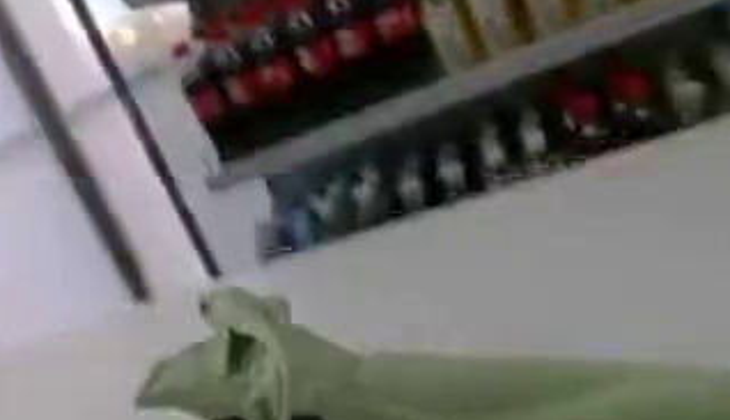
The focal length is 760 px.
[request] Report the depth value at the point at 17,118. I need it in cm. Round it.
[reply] The camera is 206 cm from the point at 17,118.
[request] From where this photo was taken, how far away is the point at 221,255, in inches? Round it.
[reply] I'd say 79 in.
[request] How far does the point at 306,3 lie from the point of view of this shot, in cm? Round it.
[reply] It's roughly 128 cm from the lens.
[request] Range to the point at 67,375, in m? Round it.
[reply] Approximately 0.60 m.
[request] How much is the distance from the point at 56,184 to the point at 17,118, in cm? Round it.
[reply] Around 22 cm.
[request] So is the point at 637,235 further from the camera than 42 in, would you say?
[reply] Nope
